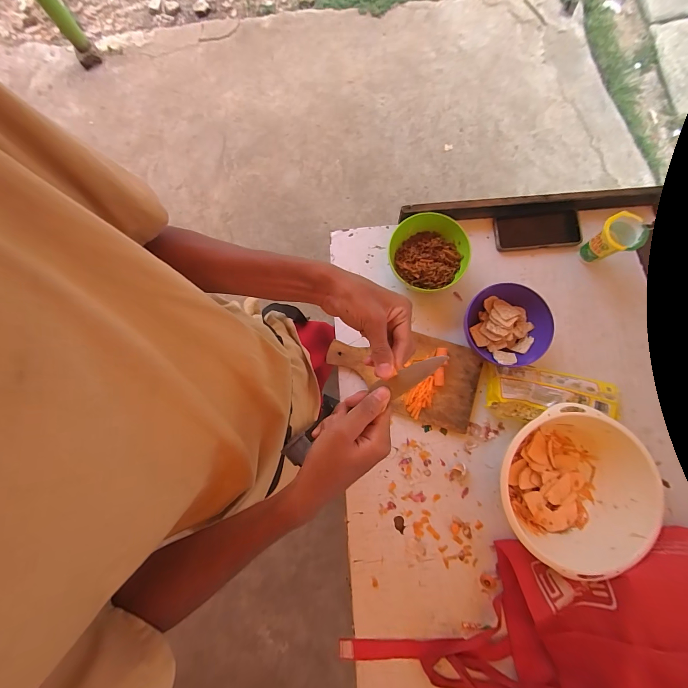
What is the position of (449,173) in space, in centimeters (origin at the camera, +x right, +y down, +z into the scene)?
(51.9, -84.0, 152.9)

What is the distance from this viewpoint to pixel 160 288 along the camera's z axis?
0.242m

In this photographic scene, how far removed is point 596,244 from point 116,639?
866 millimetres

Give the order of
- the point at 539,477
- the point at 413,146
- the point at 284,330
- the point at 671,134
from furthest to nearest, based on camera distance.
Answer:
the point at 671,134, the point at 413,146, the point at 539,477, the point at 284,330

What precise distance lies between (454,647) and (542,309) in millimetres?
613

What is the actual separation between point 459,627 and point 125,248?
2.472 ft

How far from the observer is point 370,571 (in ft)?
1.880

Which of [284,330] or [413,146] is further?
[413,146]

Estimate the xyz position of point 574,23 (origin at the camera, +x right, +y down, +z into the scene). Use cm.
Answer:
(125.8, -174.5, 169.4)

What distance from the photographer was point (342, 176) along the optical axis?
1.544 metres

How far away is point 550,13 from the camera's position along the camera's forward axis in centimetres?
168.3

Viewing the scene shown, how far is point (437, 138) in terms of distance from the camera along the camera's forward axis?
155.6 cm

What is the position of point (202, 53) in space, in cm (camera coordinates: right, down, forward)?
(-76.5, -156.9, 167.6)

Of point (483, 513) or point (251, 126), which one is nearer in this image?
point (483, 513)

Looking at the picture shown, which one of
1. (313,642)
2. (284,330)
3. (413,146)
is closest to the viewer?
(284,330)

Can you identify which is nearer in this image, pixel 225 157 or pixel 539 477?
pixel 539 477

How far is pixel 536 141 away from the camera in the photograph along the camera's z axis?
153.0 centimetres

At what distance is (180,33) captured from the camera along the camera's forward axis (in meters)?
1.721

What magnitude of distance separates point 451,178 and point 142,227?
1594mm

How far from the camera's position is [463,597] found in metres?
0.568

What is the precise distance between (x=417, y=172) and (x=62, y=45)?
2173 mm

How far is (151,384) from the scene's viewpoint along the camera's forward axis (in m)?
0.227

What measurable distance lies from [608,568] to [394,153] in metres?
1.697
